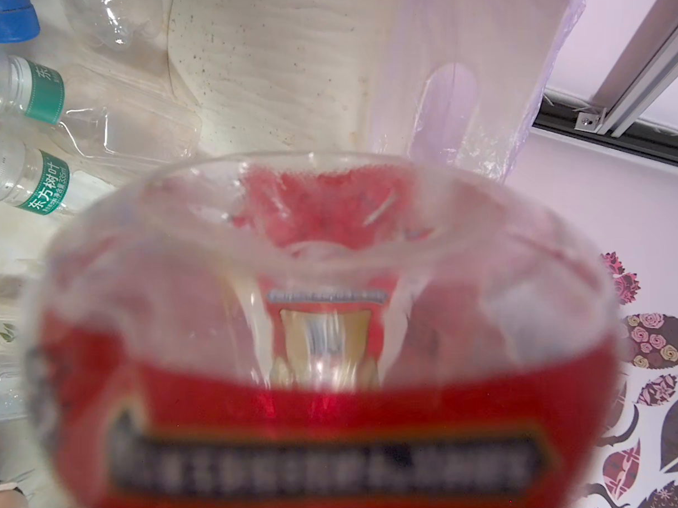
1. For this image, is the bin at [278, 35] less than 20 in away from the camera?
yes
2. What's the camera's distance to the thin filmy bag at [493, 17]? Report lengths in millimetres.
It's about 201 mm away.
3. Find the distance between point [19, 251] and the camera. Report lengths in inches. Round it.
Around 11 in.
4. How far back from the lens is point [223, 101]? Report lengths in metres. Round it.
Its depth is about 0.31 m.
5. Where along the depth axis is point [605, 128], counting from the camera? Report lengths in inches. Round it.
About 23 in.
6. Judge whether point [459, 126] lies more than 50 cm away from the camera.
no
